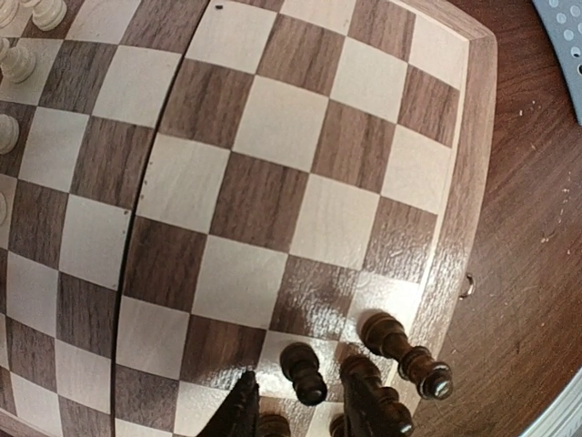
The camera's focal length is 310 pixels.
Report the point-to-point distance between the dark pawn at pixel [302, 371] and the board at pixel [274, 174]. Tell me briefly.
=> Straight line: 2.8 in.
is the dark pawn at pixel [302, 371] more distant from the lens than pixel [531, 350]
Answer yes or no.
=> No.
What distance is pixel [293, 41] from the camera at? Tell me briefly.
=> About 4.1 in.
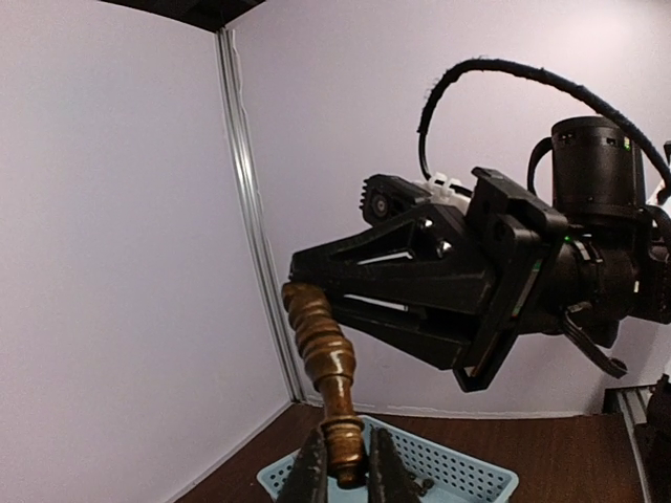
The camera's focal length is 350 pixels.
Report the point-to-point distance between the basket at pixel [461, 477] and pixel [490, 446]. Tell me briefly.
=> Straight line: 5.2 in.
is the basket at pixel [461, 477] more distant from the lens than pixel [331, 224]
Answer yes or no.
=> No.
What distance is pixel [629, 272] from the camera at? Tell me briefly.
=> About 6.3 in.
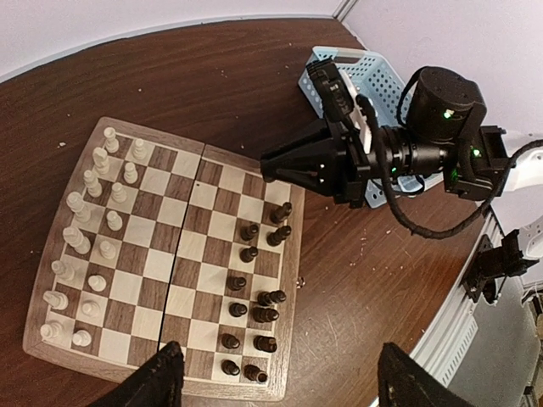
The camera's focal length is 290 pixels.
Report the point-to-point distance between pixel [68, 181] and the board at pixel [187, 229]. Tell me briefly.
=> Straight line: 6.5 in.
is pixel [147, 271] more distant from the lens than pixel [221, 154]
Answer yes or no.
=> No.
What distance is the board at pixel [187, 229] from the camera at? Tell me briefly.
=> About 11.8 in.
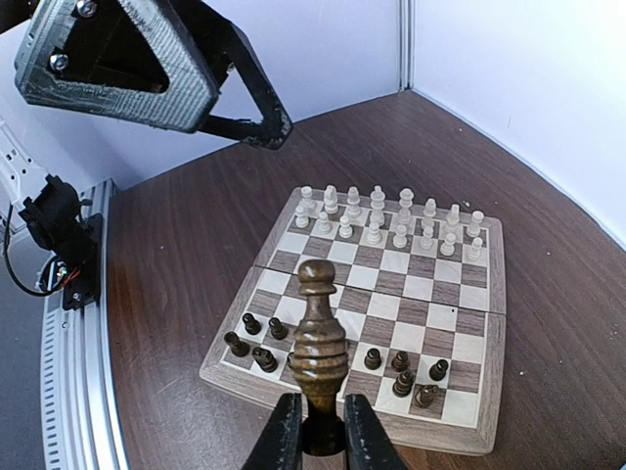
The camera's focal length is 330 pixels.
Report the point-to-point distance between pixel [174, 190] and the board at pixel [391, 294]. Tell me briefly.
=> Straight line: 16.2 in.
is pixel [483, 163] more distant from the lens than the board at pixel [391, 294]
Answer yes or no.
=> Yes.
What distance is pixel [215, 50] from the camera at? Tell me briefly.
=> About 6.0 in.
